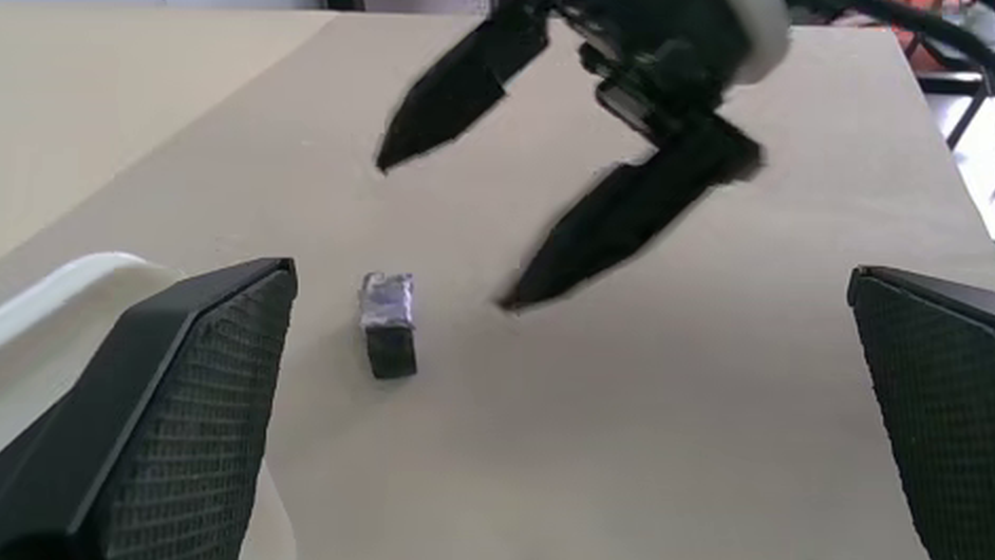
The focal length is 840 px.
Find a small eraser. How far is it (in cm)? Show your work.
Position in the image: (385, 292)
Opposite edges: (385, 275), (388, 376)
Size in the image = √((388 − 385)² + (376 − 275)²) = 101 px
Actual size ≈ 3.5 cm
Depth = focal length × actual size ÷ size in the image = 840 × 3.5 ÷ 101 = 29.1 cm
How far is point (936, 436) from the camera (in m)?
0.083
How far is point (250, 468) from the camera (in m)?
0.087
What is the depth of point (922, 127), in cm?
42.7
